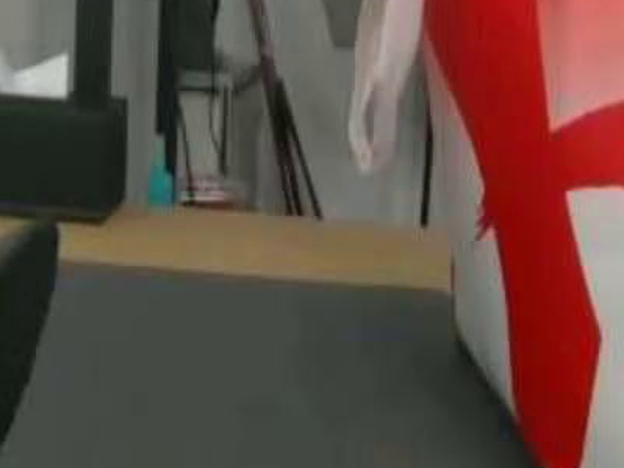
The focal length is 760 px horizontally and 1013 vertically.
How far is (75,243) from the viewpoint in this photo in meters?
0.737

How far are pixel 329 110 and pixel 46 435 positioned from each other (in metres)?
2.790

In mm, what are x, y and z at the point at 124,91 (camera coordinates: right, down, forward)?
(-288, -164, 1171)

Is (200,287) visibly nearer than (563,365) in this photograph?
No

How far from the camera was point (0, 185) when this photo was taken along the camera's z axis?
793 mm

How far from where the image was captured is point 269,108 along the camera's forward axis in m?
3.099

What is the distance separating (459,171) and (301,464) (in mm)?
139

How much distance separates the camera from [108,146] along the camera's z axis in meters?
0.811

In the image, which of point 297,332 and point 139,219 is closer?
point 297,332

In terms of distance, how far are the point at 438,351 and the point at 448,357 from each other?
0.042 feet

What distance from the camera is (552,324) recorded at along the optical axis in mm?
345

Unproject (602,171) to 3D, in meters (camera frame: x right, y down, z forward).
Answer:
(0.120, -0.019, 0.315)

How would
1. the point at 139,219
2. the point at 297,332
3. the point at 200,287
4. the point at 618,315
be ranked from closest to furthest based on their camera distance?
the point at 618,315 → the point at 297,332 → the point at 200,287 → the point at 139,219

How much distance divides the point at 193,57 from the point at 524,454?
5.573 ft

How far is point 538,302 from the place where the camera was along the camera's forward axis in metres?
0.350

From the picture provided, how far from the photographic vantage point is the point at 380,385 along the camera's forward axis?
0.496 meters

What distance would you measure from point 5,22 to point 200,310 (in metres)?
0.503

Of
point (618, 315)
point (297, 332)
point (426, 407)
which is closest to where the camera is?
point (618, 315)

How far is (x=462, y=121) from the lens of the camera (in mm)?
381

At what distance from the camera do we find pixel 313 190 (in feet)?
10.519

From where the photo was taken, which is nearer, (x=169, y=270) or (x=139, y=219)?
(x=169, y=270)

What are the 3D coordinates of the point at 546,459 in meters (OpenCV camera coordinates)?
(0.109, 0.078, 0.361)

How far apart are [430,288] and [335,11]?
145.9cm
